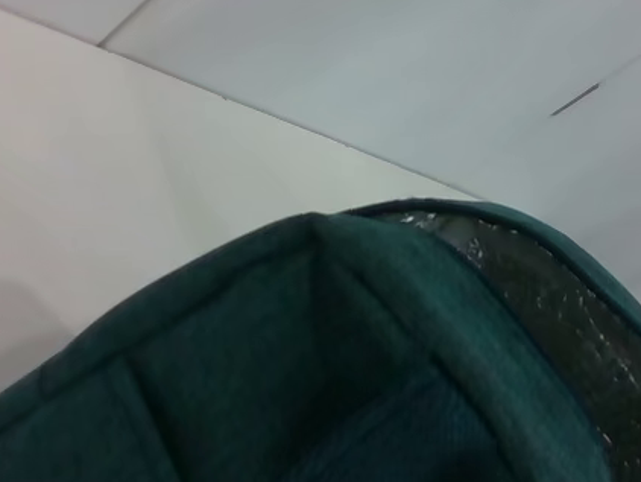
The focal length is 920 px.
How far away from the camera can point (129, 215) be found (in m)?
0.415

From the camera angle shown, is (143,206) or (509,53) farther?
(509,53)

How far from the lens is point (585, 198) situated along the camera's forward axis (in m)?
0.914

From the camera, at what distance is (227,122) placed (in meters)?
0.531

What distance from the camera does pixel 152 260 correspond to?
411mm

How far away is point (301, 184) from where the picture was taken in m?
0.567

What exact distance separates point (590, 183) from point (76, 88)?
0.580m

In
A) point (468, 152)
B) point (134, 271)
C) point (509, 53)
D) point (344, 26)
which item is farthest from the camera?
point (468, 152)

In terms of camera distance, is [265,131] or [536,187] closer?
[265,131]

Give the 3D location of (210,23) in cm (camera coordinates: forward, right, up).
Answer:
(47.8, -5.7, 11.2)

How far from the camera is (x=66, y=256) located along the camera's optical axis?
1.207 feet

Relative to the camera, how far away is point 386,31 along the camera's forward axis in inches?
21.16

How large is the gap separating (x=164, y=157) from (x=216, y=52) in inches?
2.96

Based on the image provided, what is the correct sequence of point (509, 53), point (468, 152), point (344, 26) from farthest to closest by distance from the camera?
point (468, 152), point (509, 53), point (344, 26)

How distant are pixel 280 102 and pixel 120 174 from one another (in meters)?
0.165

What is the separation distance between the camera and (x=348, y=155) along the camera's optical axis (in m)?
0.642

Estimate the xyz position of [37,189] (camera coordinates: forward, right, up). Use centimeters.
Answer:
(37.5, -11.3, 2.1)

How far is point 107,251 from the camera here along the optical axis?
1.278 feet

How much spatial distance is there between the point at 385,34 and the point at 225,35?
102 millimetres

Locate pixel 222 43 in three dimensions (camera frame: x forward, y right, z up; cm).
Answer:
(49.6, -5.2, 10.6)

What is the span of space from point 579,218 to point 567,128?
0.232 meters

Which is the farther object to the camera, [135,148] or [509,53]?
[509,53]

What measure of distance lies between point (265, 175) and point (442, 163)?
23.3 centimetres
